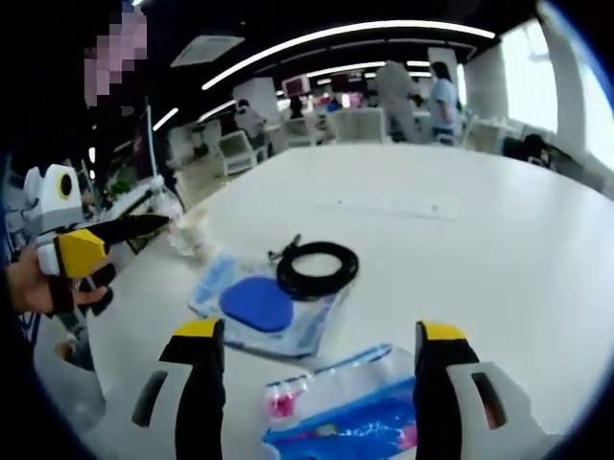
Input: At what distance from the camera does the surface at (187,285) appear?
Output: I'd estimate 29.7 centimetres.
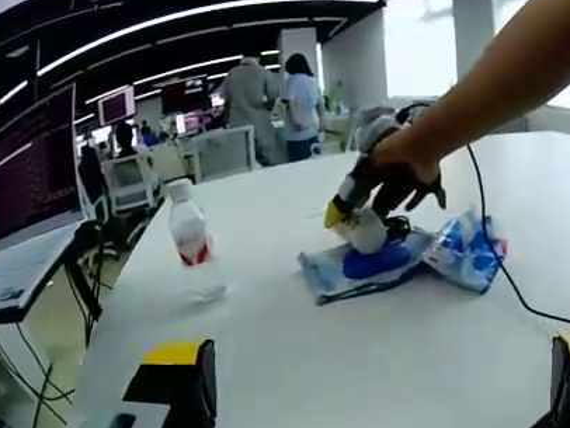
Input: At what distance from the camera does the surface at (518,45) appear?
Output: I'd estimate 18.0 centimetres.
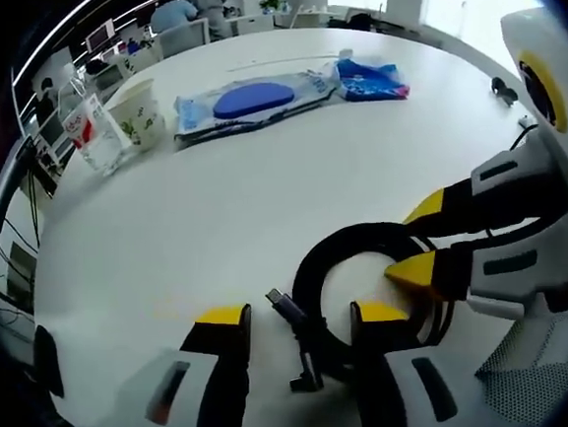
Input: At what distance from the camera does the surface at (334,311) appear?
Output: I'd estimate 12.0 centimetres.
